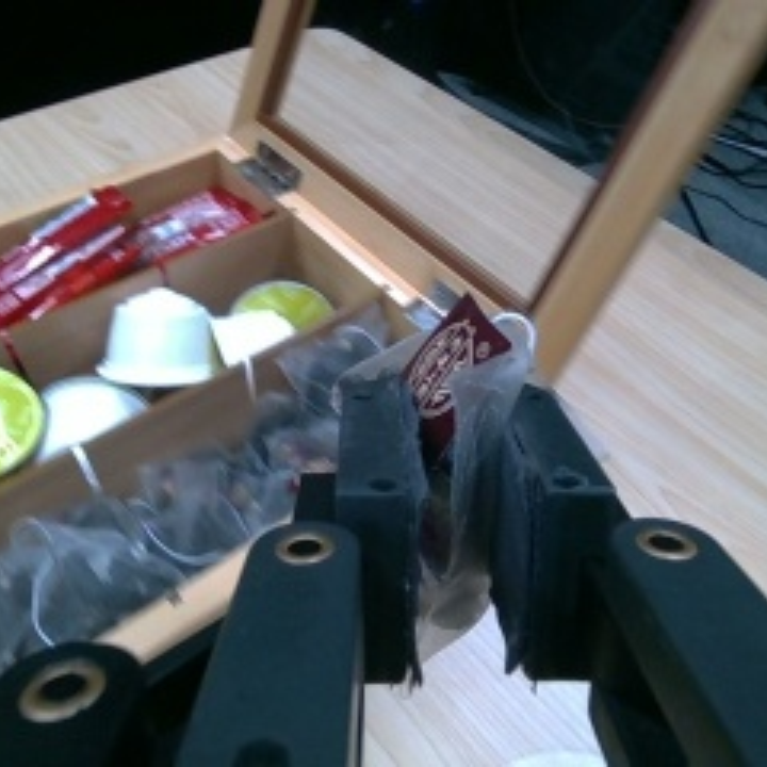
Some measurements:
the cup near (161,343) real width (cm) ... 4.1
measured depth of the cup near (161,343) (cm) ... 27.8
